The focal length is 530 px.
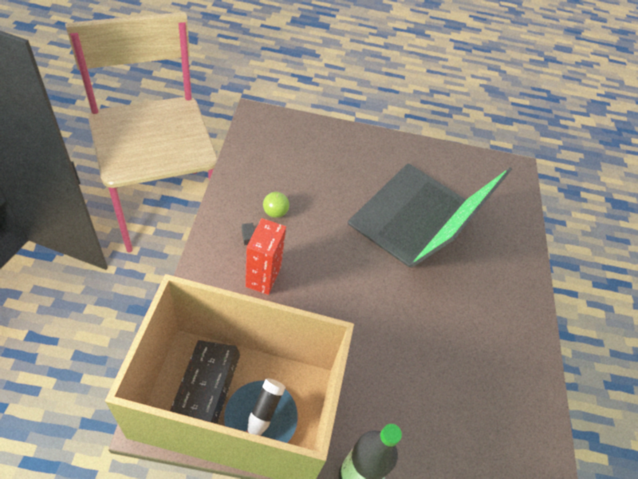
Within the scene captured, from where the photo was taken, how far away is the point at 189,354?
1184 mm

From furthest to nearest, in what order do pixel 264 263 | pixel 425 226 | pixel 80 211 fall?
1. pixel 80 211
2. pixel 425 226
3. pixel 264 263

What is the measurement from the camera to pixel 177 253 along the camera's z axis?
7.784 feet

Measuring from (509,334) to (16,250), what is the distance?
200.4 centimetres

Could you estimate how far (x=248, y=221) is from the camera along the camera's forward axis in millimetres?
1422

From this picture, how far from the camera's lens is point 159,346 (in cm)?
110.0

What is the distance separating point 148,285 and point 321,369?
1288 mm

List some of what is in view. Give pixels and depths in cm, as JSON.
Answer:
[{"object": "laptop", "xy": [417, 215], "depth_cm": 149.5}, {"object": "box", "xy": [265, 255], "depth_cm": 117.1}, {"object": "bottle", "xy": [265, 406], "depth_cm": 106.0}]

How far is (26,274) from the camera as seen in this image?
7.283 feet

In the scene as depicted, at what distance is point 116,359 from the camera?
81.05 inches

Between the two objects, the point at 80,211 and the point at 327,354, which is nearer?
the point at 327,354

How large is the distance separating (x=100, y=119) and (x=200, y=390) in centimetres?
147.3

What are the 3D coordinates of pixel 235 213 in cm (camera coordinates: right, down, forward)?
(-22.3, -6.9, 143.2)

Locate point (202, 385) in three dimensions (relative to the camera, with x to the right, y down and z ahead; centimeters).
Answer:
(-23.9, 30.0, 109.6)

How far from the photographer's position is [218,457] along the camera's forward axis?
1.03m

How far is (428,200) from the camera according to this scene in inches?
60.27

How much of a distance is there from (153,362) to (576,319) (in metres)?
2.04

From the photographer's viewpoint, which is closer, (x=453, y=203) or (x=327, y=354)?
(x=327, y=354)
